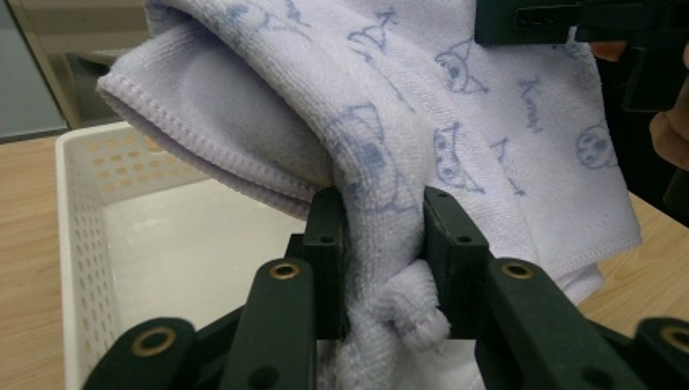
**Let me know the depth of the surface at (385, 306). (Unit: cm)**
8.2 cm.

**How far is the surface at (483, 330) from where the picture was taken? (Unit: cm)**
7.4 cm.

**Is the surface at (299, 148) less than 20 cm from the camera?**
Yes.

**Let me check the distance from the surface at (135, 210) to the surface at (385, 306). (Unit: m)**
0.353 m.

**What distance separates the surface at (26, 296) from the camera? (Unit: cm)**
28.1 cm.

